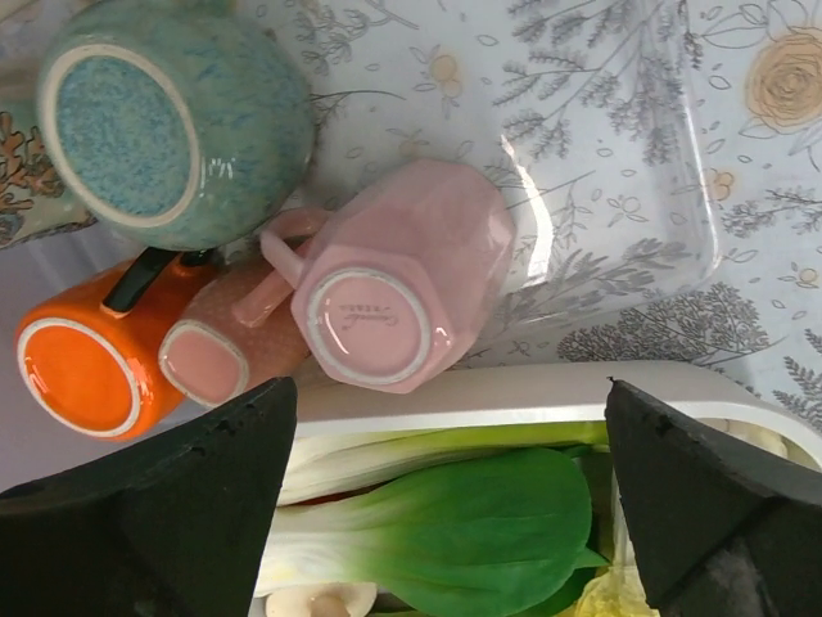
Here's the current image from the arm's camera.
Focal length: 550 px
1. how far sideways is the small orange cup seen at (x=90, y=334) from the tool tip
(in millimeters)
left 174 millimeters
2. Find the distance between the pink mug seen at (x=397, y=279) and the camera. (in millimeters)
191 millimeters
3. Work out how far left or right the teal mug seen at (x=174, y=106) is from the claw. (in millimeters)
left 105 millimeters
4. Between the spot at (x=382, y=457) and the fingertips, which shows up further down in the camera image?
the spot at (x=382, y=457)
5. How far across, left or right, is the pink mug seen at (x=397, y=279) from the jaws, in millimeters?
left 18 millimeters
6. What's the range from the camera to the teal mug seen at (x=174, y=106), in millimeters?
210 millimeters
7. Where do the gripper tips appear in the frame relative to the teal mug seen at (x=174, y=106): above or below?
below
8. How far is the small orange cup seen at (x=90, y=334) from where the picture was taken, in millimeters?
265 millimeters
